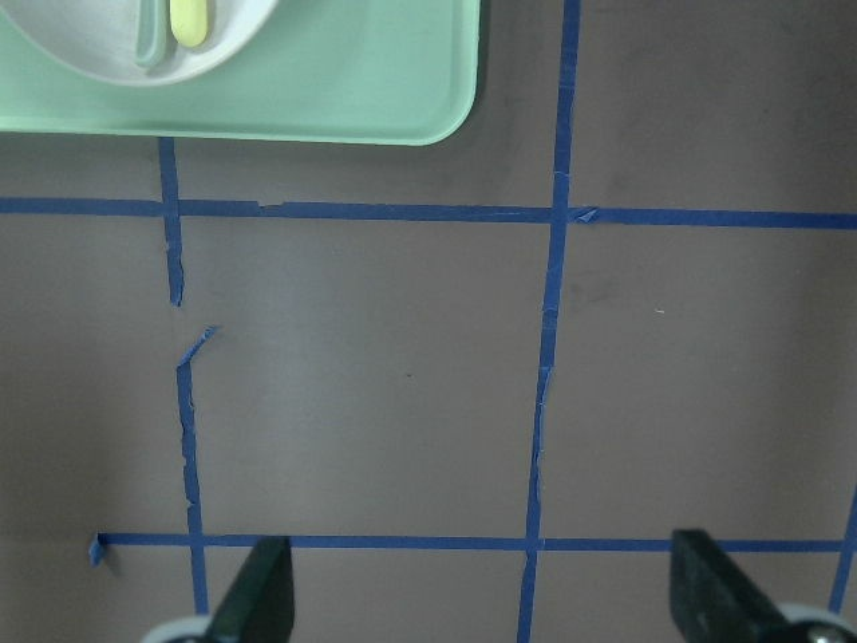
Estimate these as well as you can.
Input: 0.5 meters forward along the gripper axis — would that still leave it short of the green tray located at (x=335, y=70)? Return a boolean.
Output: False
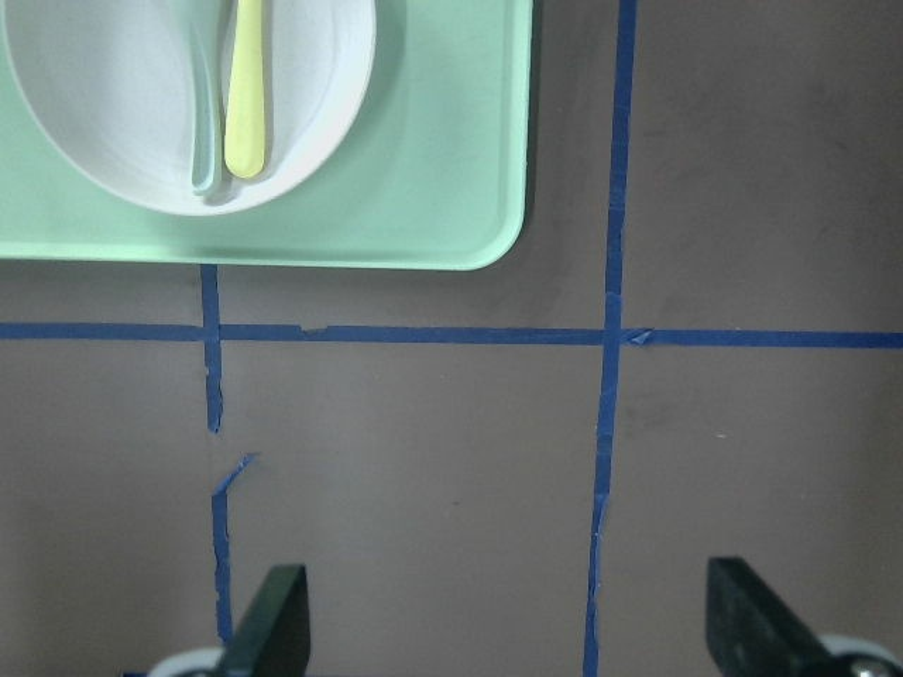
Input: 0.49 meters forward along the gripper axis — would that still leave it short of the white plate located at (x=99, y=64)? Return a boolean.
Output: False
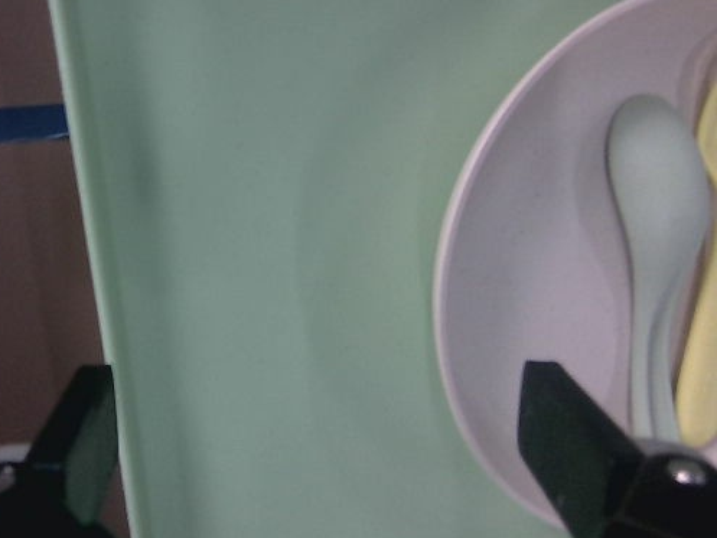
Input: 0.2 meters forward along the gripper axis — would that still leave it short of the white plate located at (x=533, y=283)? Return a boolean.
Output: False
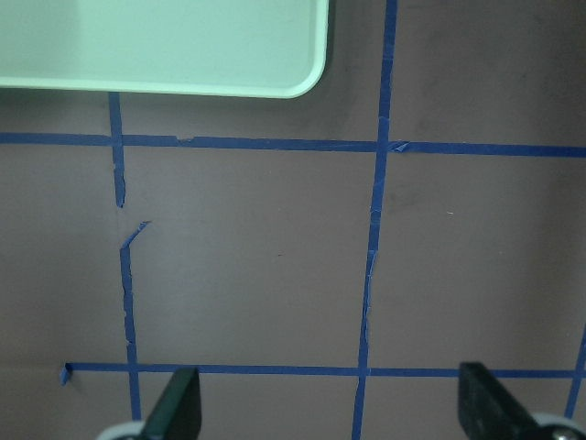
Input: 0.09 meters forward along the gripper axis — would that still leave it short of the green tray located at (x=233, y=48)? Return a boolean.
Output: True
